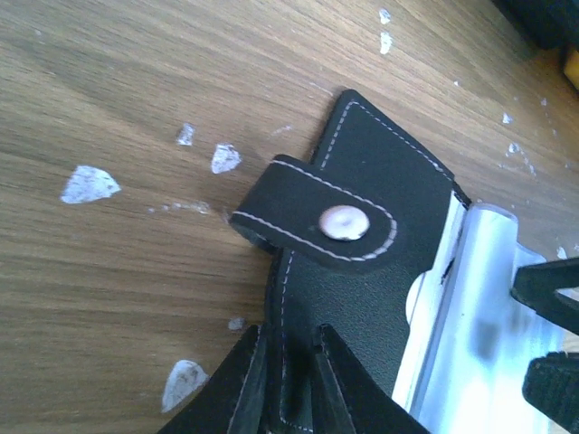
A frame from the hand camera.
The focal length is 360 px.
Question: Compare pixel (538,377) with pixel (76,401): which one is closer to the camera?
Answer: Pixel (76,401).

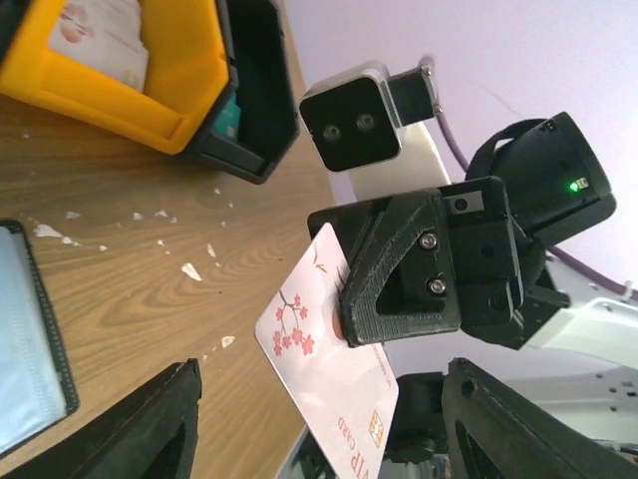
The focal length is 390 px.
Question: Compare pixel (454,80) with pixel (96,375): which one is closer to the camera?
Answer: Pixel (96,375).

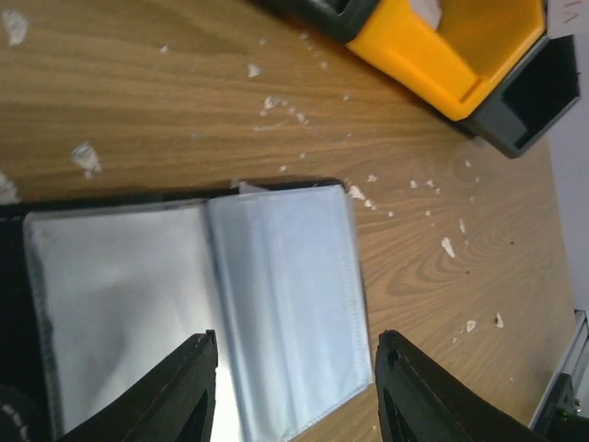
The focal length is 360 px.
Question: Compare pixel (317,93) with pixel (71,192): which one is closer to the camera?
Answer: Pixel (71,192).

